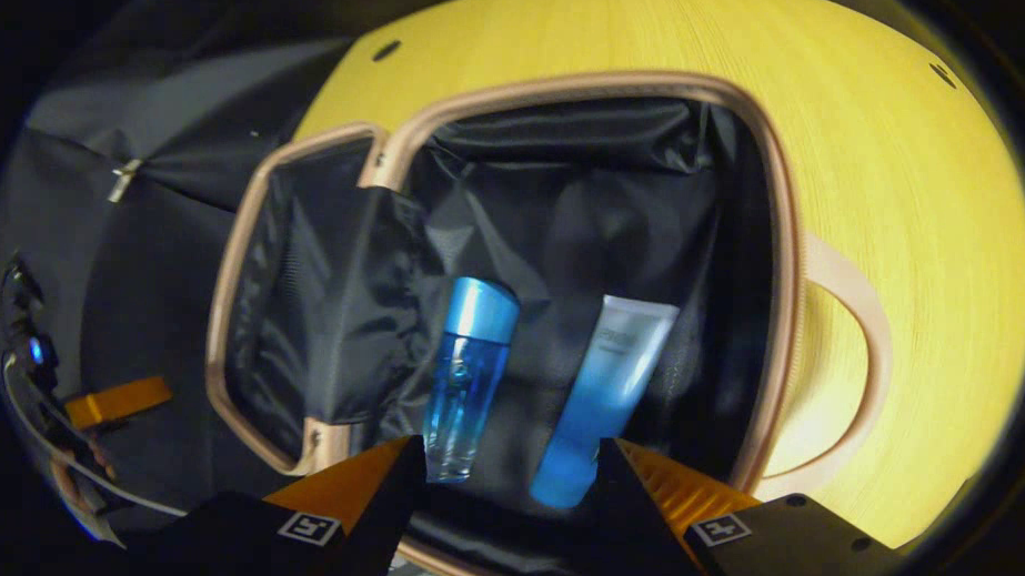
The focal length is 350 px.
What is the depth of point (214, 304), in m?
0.301
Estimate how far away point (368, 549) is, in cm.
6.8
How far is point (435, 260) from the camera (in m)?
0.241
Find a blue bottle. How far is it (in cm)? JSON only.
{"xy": [484, 305], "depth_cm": 20.1}
